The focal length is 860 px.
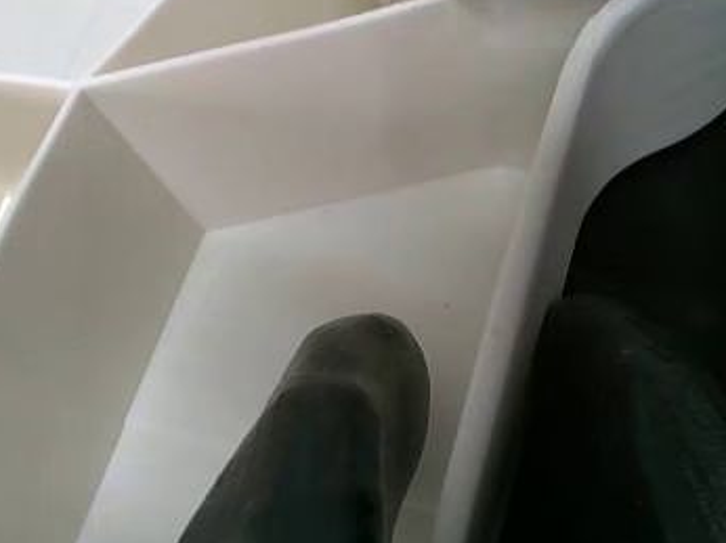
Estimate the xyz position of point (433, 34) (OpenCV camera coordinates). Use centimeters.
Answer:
(0.8, -2.7, 9.7)

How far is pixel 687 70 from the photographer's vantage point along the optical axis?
3.86 inches

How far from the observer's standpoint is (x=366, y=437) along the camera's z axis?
6.7cm

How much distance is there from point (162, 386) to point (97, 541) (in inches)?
0.95

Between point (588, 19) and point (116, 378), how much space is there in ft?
0.274

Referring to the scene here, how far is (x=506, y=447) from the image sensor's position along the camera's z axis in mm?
79

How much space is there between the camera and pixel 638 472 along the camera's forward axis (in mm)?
64

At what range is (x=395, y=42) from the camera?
0.100 meters

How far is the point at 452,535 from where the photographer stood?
2.76 inches

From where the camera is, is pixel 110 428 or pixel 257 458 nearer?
pixel 257 458

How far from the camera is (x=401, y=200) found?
13.2 cm

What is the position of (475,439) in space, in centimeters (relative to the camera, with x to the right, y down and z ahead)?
(1.0, 1.5, 7.2)

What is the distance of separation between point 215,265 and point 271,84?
3.8 centimetres

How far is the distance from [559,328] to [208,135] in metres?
0.062

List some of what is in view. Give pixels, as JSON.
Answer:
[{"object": "tabletop", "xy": [557, 202]}]

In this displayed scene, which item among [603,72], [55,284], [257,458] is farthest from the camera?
[55,284]

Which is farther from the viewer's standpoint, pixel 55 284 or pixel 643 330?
pixel 55 284

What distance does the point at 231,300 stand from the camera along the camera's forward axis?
5.21 inches
